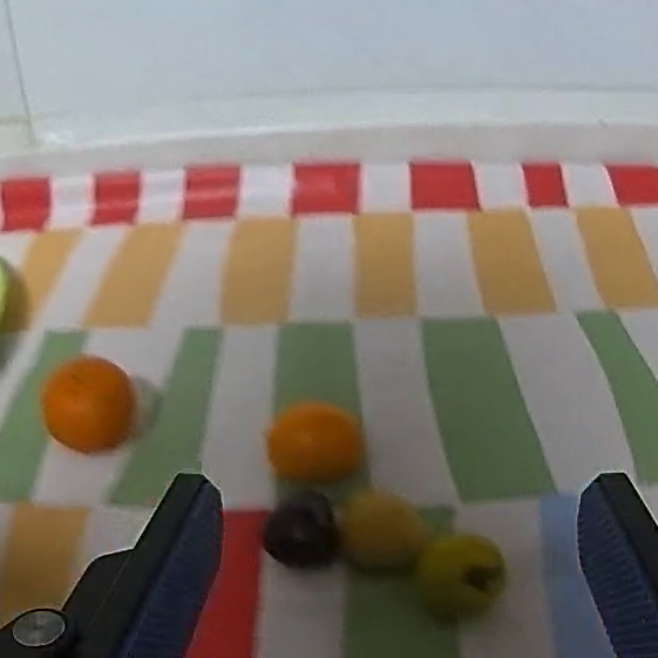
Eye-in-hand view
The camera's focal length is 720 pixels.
Find the true width of the small yellow fruit @ (379, 530). (in cm) Answer: Approximately 2.9 centimetres.
